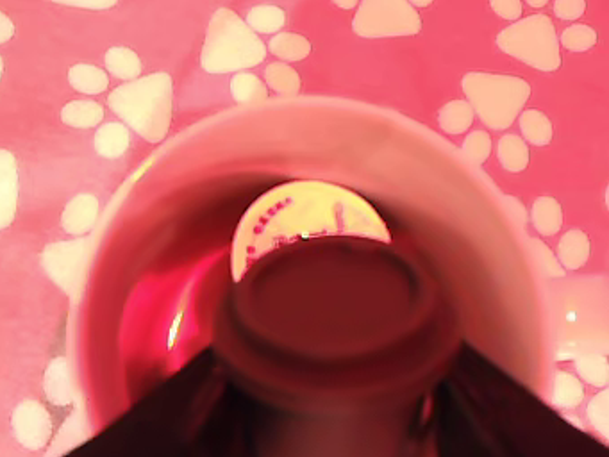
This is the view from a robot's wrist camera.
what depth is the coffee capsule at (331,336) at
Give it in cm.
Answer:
Estimated at 10.3 centimeters.
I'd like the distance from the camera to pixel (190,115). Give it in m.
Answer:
I'd estimate 0.224 meters.
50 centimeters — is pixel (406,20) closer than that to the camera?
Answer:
Yes.
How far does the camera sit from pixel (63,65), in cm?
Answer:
Roughly 22.3 centimeters from the viewpoint.
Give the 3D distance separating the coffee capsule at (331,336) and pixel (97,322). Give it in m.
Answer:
I get 0.051 meters.
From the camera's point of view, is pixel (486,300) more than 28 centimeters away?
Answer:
No.
